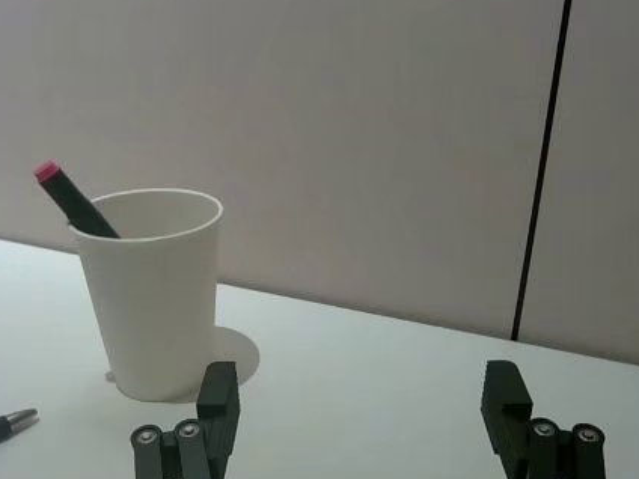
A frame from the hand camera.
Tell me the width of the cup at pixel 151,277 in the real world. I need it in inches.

3 inches

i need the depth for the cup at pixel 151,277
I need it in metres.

0.32 metres

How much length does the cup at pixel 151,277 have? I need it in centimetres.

13 centimetres

